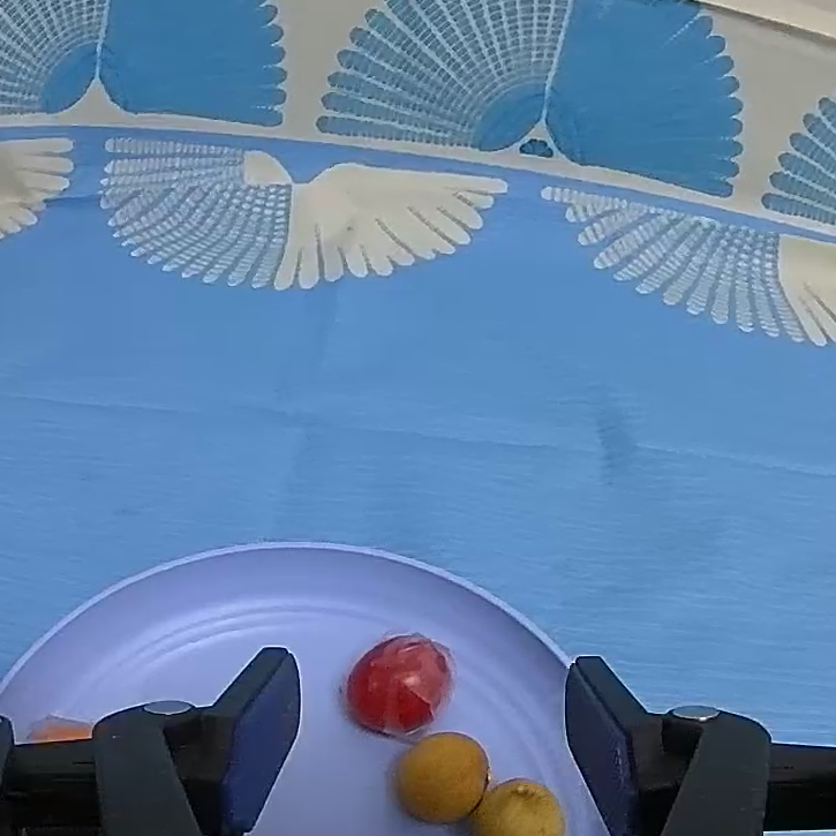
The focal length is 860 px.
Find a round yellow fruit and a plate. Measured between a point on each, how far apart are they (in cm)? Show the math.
Round yellow fruit: at (443, 776), depth: about 23.7 cm
Plate: at (167, 635), depth: about 28.7 cm
Difference in the image plane: about 10.0 cm
Depth difference = 28.7 - 23.7 = 5.0 cm
Straight-line distance = sqrt(difference in the image plane^2 + depth difference^2) = sqrt(10.0^2 + 5.0^2) = 11.2 cm
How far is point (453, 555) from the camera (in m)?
0.33
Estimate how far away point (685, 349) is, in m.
0.44
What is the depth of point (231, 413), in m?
0.39
